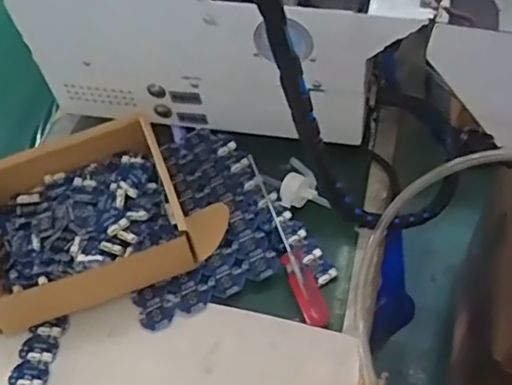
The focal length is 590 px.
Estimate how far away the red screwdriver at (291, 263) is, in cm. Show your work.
Opposite edges: (251, 157), (321, 328)
Real size across the line of sight ≈ 15.2 cm
Size in the image = sqrt((321 - 251)^2 + (328 - 157)^2) = 185 px
Distance from the camera = focal length * real size / size in the image = 590 * 15.2 / 185 = 48.5 cm
